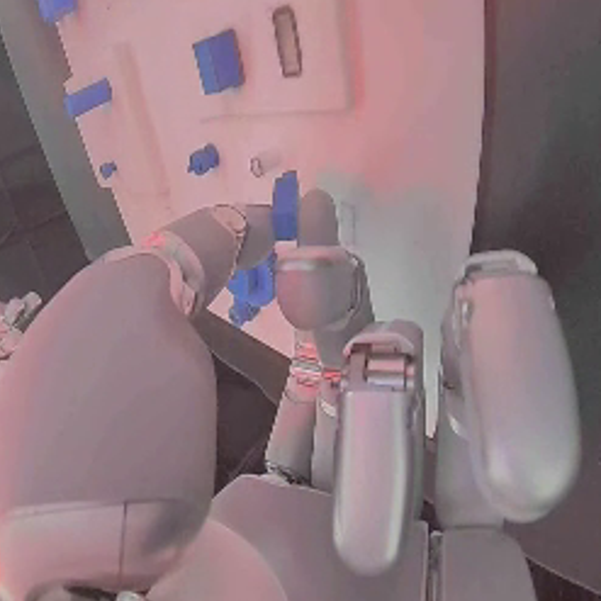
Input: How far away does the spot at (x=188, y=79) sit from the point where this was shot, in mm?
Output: approx. 183mm
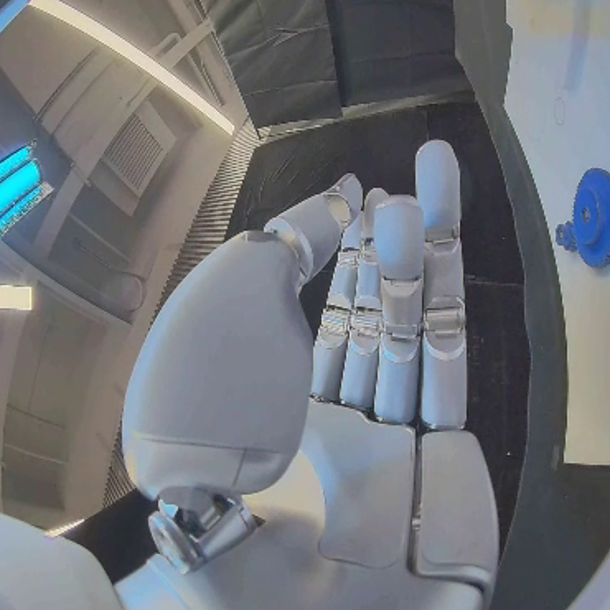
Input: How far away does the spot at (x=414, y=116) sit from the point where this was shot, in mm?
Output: approx. 811mm
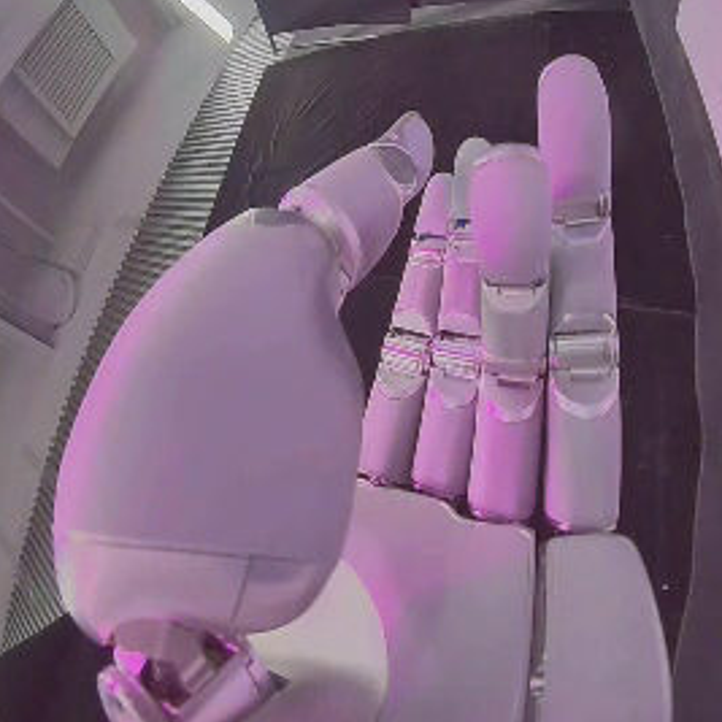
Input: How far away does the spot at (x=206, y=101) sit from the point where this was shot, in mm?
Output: approx. 1247mm
